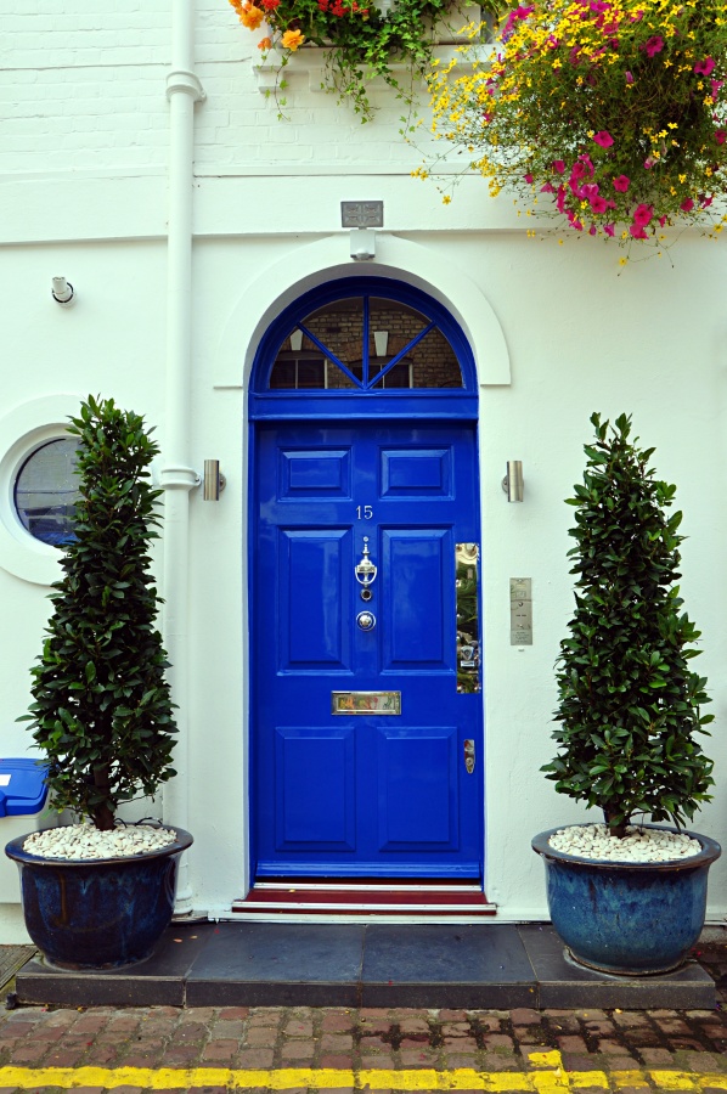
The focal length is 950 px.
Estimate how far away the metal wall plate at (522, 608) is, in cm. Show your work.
Edge pixels: (521, 578), (521, 646)
True size ≈ 34.1 cm
Size in the image = 646 − 578 = 68 px
Distance = focal length × true size / size in the image = 950 × 34.1 / 68 = 476.4 cm
